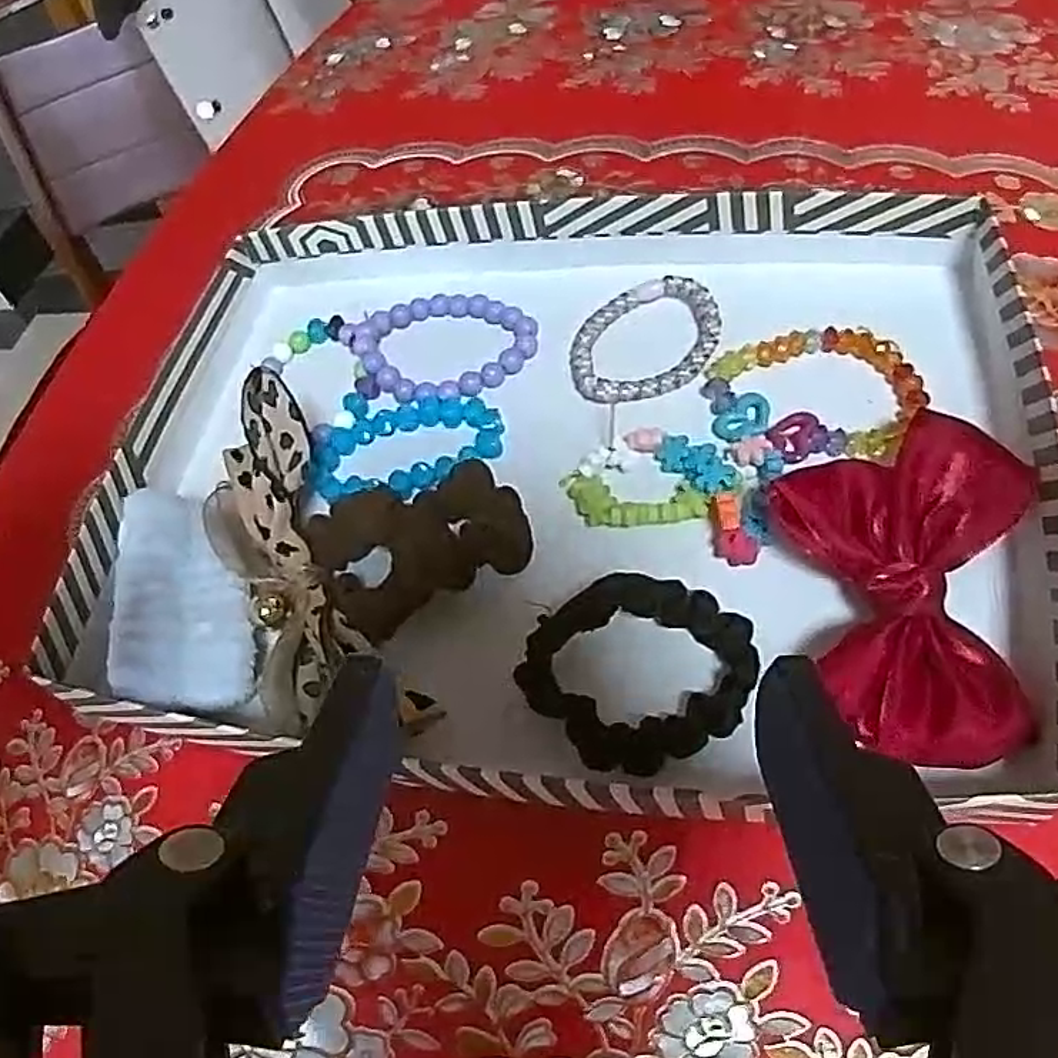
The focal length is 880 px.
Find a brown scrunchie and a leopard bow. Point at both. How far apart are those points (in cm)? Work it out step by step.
Brown scrunchie: at (419, 540), depth: about 28.6 cm
Leopard bow: at (277, 526), depth: about 28.4 cm
Difference across the image: about 4.8 cm
Depth difference = 28.6 - 28.4 = 0.2 cm
Total distance = sqrt(difference across the image^2 + depth difference^2) = sqrt(4.8^2 + 0.2^2) = 4.8 cm
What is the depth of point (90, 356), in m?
0.420
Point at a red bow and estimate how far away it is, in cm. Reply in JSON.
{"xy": [910, 584], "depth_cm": 23.3}
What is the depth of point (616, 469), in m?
0.303
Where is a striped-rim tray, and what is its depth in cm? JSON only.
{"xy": [1023, 360], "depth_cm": 26.2}
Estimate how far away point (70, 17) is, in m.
0.822
